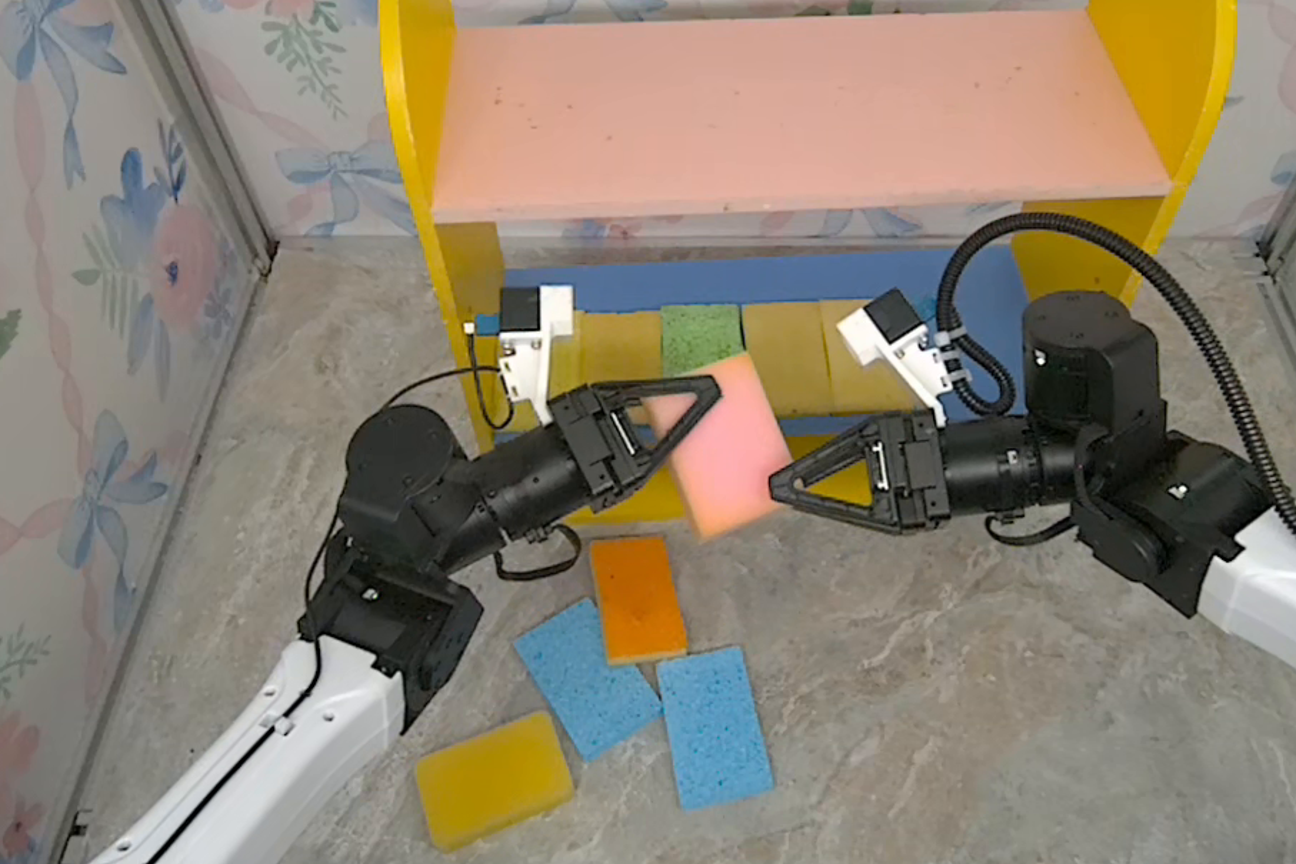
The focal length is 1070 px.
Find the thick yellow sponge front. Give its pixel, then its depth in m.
(479, 786), 0.842 m
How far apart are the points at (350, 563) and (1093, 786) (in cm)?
61.3
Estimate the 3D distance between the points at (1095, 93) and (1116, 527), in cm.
35.3
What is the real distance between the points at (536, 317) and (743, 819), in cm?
44.9
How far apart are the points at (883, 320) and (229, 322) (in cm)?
85.8
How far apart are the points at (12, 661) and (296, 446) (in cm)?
30.4
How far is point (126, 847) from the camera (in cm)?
45.3
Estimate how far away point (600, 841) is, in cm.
82.9
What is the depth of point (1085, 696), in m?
0.901
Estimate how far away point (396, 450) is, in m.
0.558
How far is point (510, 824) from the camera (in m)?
0.832
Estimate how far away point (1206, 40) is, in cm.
64.5
